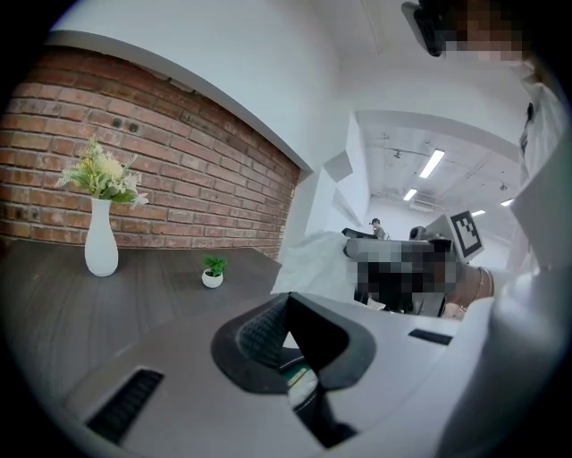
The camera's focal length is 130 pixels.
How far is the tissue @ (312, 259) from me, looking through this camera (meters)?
Its depth is about 0.157 meters.
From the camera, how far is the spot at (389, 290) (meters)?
The spot at (389, 290) sits about 0.153 meters away.
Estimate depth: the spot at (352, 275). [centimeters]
The depth is 15.9 centimeters.
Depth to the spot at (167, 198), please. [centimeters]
Looks like 43.2 centimeters.
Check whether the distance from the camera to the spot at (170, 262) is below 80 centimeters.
Yes.
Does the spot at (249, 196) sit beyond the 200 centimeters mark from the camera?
No.
